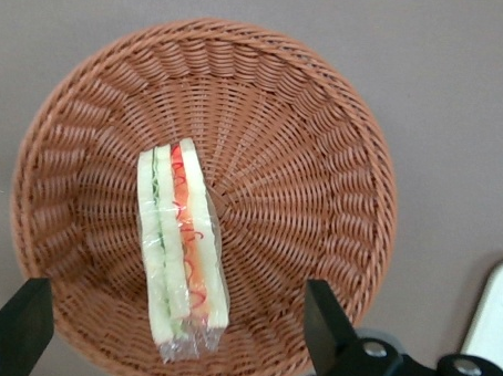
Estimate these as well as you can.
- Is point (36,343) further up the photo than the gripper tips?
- No.
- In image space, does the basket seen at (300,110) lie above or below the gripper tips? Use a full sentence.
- In the 2D image, the basket seen at (300,110) is above the gripper tips.
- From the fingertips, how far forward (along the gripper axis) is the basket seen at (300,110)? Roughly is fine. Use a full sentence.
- Measured along the approach axis, the fingertips are short of the basket by 210 millimeters.
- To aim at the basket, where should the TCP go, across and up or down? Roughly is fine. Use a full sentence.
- The end effector points straight at the basket after shifting 87 millimeters to the right and 52 millimeters up.
